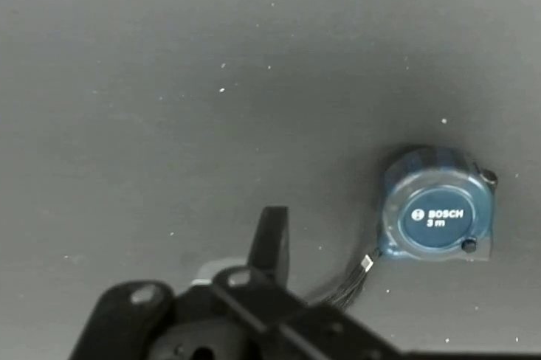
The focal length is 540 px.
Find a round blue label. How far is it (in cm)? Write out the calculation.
Location: (438, 211)
Edge pixels: (404, 218), (472, 218)
Size in pixels = 472 - 404 = 68 px
True size ~ 3.6 cm
Distance = focal length * true size / size in pixels = 540 * 3.6 / 68 = 28.6 cm
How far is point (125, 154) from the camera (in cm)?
30.6
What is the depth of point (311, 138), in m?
0.30
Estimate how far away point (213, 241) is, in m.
0.33
